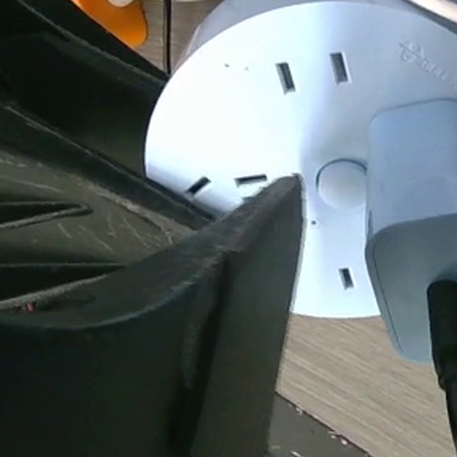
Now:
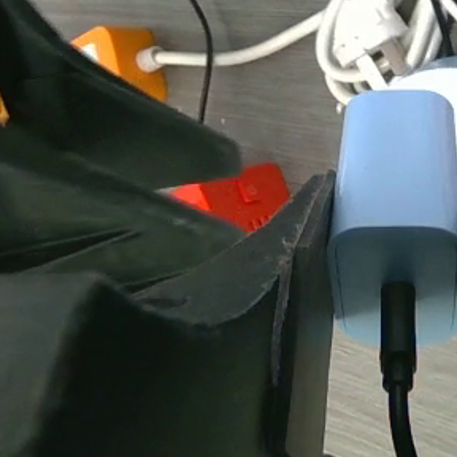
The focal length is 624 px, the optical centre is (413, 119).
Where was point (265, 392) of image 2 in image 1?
on the gripper
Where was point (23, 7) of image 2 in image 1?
moved
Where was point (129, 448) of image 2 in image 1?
on the gripper
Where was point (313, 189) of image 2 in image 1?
on the gripper
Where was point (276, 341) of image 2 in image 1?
on the gripper
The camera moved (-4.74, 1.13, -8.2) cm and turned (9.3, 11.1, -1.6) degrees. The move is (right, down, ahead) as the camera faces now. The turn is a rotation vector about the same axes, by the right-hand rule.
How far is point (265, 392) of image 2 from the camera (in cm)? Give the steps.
Same point in image 1: it moves with the camera, so can't triangulate
Estimated depth ~ 7.9 cm
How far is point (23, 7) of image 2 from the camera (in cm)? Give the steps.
Same point in image 1: it moved, so can't triangulate
Estimated depth ~ 21.1 cm
